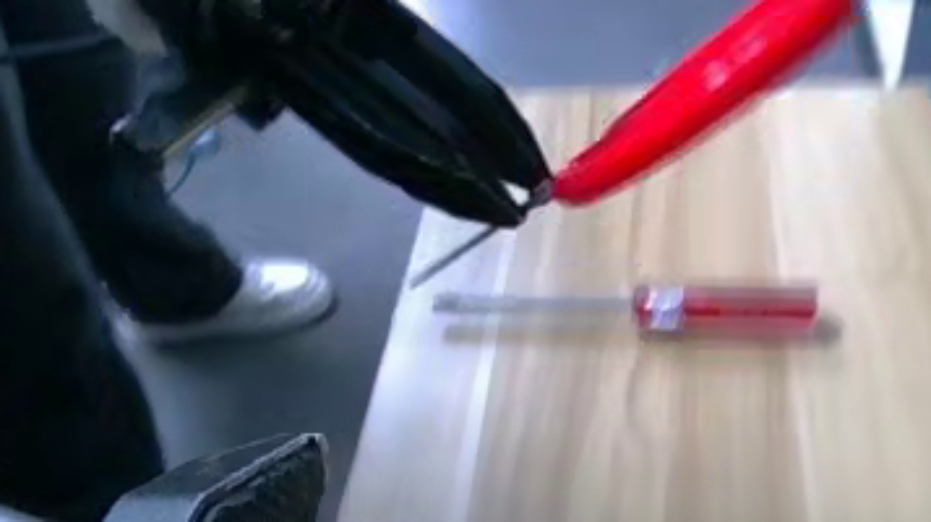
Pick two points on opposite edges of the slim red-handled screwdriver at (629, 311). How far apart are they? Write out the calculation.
Physical size ≈ 18.3 cm
Edge pixels: (436, 311), (822, 311)
Size in pixels = 822 − 436 = 386 px
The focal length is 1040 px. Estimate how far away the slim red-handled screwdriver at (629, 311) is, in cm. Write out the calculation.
Distance = focal length × physical size ÷ size in pixels = 1040 × 18.3 ÷ 386 = 49.3 cm
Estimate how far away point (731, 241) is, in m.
0.523
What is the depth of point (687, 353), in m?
0.469
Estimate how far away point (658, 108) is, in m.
0.256
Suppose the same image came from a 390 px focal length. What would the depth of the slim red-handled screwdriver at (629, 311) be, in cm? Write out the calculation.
Distance = focal length × physical size ÷ size in pixels = 390 × 18.3 ÷ 386 = 18.5 cm
